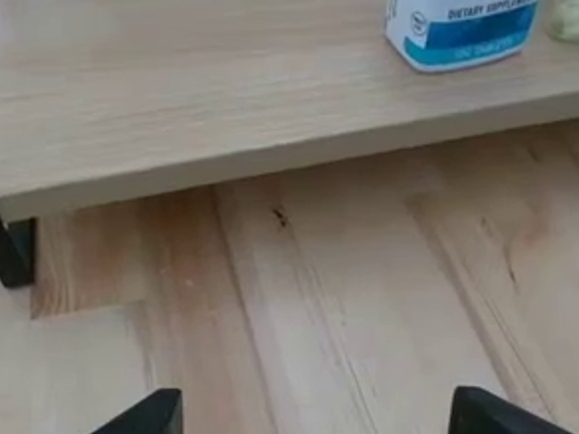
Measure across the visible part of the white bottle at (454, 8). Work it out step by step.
Real span ≈ 5.1 cm
Edge pixels: (389, 8), (534, 8)
Apparent span = 534 - 389 = 145 px
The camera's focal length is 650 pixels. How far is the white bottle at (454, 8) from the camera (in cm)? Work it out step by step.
Distance = focal length × real span / apparent span = 650 × 5.1 / 145 = 22.9 cm
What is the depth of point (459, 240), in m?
0.258
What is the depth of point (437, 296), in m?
0.242
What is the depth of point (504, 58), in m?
0.251
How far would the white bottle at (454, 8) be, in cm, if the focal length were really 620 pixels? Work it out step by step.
Distance = focal length × real span / apparent span = 620 × 5.1 / 145 = 21.8 cm
